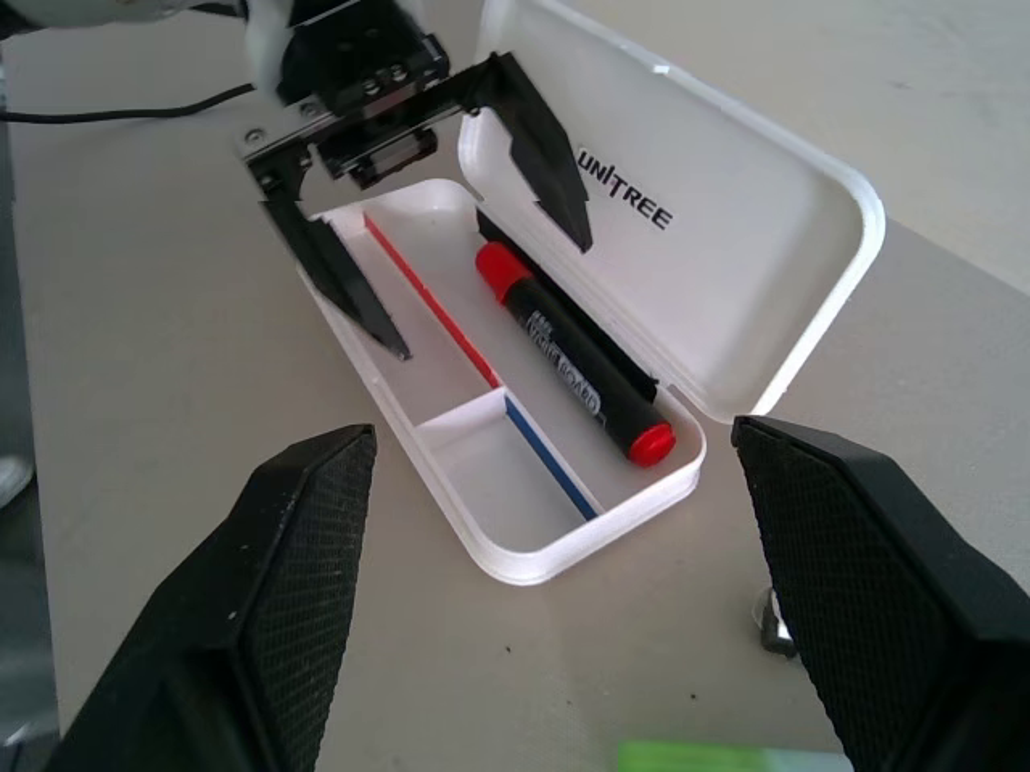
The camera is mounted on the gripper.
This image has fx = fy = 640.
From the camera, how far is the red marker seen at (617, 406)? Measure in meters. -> 0.225 m.
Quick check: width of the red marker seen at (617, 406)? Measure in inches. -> 0.7 in.
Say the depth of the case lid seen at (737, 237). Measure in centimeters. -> 19.8 cm.
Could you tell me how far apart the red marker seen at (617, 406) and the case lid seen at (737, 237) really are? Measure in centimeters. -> 6.9 cm.
